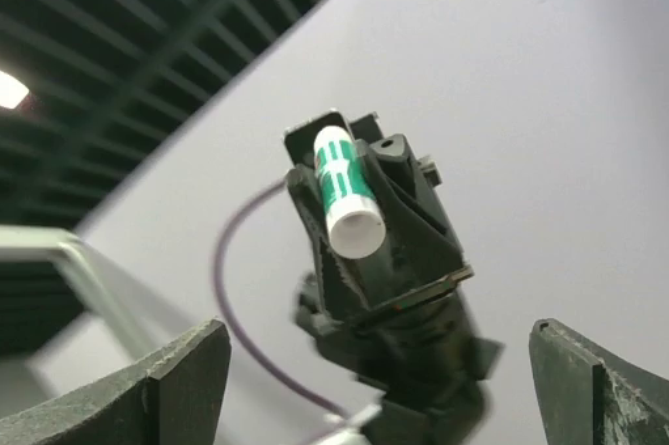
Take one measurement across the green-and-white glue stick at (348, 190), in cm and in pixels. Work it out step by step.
Actual size ≈ 1.6 cm
Edges: (323, 196), (368, 187)
Size in pixels = √((368 - 323)² + (196 - 187)²) = 46 px
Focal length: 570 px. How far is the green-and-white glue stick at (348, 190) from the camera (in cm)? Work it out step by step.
Depth = focal length · actual size / size in pixels = 570 · 1.6 / 46 = 19.8 cm
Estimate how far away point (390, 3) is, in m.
0.784
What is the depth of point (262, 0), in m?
2.722
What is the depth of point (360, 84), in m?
0.796
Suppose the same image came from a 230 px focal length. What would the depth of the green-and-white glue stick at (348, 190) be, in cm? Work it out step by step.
Depth = focal length · actual size / size in pixels = 230 · 1.6 / 46 = 8.0 cm
